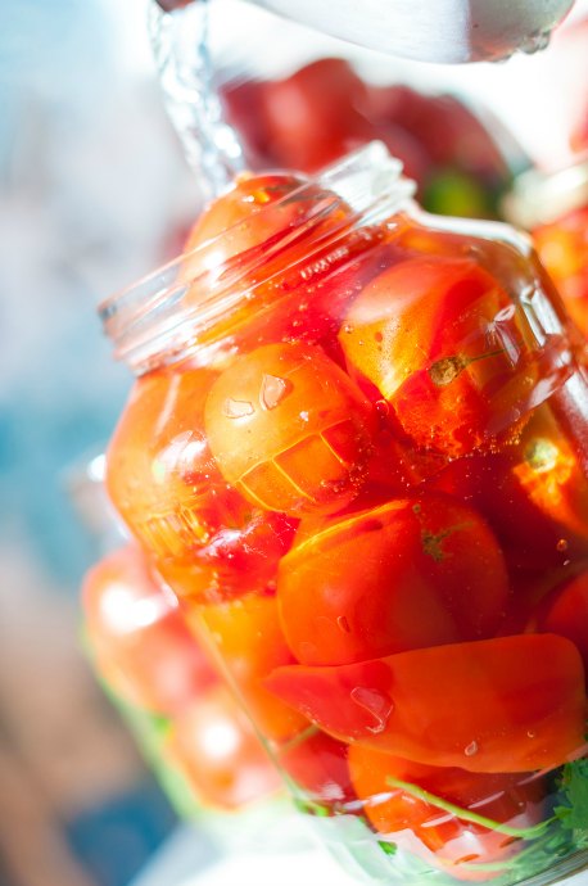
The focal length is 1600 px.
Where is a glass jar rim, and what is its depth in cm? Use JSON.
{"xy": [164, 290], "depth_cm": 40.1}
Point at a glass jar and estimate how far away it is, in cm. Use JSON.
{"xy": [168, 682], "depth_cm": 52.5}
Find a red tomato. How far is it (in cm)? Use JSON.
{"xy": [186, 492], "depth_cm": 38.7}
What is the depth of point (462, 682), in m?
0.363
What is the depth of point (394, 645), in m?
0.361
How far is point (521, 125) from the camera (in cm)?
59.2
